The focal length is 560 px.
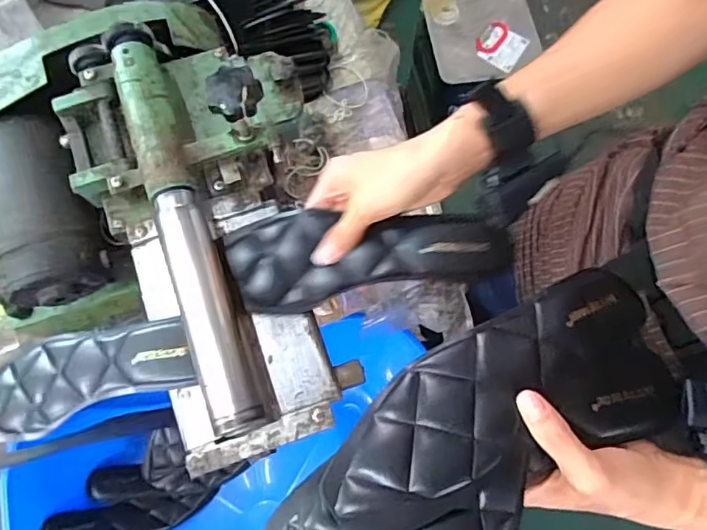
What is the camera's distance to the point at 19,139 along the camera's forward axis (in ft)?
1.642

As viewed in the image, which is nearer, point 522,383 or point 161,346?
point 522,383

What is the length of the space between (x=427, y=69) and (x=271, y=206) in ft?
2.967

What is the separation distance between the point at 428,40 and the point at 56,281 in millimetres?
998

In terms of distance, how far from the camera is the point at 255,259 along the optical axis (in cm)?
43.9

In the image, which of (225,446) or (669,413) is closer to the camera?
(669,413)

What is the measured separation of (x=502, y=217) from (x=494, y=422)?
0.162 meters

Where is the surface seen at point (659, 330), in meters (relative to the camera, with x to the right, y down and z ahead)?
(0.224, 0.048, 0.410)

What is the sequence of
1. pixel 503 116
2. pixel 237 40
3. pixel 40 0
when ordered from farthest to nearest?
pixel 40 0 > pixel 237 40 > pixel 503 116

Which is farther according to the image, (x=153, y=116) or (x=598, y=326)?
(x=153, y=116)

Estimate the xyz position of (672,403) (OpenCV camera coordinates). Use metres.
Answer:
(0.200, 0.087, 0.351)

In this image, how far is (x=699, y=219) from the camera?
1.109 feet

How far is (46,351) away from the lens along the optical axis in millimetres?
475

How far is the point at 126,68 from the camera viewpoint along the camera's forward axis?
1.440 ft

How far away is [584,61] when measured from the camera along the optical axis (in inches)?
14.81

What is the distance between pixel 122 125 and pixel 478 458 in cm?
37.0

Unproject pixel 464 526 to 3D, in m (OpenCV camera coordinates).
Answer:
(0.057, 0.135, 0.292)

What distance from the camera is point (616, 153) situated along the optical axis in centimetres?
51.5

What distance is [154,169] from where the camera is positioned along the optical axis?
0.418 metres

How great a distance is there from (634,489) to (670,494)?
1.00 inches

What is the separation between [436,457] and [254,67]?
0.357 metres

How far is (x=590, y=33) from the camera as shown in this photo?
38.0cm

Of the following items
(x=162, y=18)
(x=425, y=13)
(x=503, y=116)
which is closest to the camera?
(x=503, y=116)
